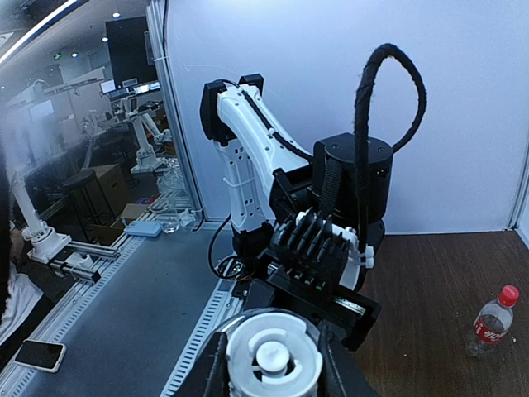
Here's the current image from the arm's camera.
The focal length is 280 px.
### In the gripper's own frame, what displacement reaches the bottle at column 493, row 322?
Right by 34.6cm / down by 21.5cm / forward by 14.1cm.

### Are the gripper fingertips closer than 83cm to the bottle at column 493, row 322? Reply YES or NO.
YES.

